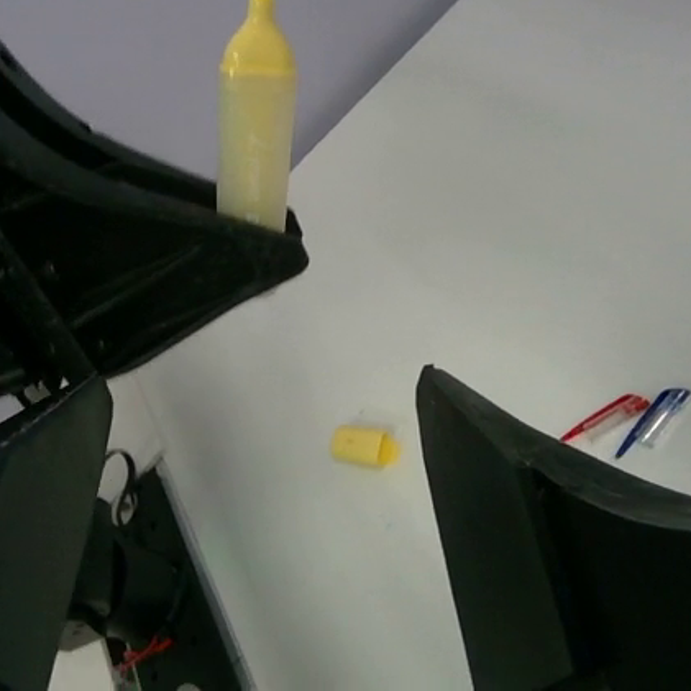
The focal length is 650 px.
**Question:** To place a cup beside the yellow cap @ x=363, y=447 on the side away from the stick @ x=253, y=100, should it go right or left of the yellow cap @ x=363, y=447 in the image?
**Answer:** Right.

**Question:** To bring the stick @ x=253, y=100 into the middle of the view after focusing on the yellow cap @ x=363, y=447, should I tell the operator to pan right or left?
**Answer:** Left.

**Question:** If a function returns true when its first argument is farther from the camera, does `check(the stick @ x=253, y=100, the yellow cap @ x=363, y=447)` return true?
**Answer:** No.

